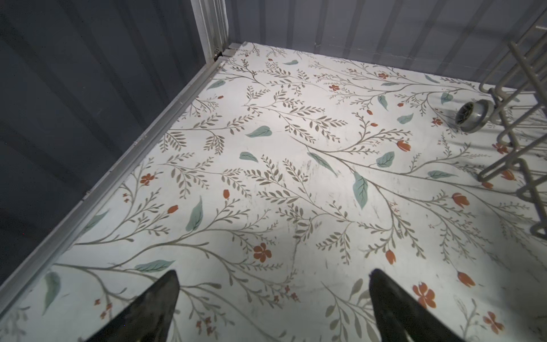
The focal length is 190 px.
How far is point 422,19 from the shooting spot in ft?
1.000

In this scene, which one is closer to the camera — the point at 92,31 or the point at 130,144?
the point at 92,31

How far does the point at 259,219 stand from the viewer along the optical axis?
0.578 ft

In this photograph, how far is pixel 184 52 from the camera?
352mm

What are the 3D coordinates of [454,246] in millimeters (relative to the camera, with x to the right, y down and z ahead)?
(156, 61, 165)

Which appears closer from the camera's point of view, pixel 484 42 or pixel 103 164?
pixel 103 164

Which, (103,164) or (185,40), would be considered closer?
(103,164)

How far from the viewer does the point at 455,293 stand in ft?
0.476

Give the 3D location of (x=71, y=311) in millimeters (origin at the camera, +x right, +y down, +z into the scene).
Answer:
(-144, 94, 136)

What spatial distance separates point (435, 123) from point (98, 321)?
390mm

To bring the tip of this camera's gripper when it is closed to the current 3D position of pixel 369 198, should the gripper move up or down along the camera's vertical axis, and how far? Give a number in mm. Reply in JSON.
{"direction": "up", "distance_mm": 25}

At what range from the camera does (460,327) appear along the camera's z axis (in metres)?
0.134

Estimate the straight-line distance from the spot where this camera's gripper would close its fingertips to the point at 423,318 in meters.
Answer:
0.059

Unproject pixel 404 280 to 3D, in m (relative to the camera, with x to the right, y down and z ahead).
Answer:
(0.103, 0.081, 0.150)

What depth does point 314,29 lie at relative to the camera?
1.177 feet

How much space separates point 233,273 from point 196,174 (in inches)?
3.98

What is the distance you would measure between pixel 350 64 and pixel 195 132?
280 mm

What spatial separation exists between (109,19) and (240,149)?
21.2 centimetres

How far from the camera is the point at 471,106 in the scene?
22.0cm

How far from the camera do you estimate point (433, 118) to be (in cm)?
25.8

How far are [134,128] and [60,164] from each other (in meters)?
0.097

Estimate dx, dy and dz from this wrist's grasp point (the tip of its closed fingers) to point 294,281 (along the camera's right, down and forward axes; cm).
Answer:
(1.6, 3.0, 5.3)

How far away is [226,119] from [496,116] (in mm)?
295

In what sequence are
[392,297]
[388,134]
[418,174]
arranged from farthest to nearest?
1. [388,134]
2. [418,174]
3. [392,297]

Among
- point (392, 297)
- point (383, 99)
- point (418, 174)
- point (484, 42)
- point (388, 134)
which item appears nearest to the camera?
point (392, 297)

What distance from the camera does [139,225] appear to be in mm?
171

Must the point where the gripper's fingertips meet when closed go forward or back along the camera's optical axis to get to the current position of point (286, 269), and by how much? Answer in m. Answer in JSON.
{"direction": "forward", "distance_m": 0.058}
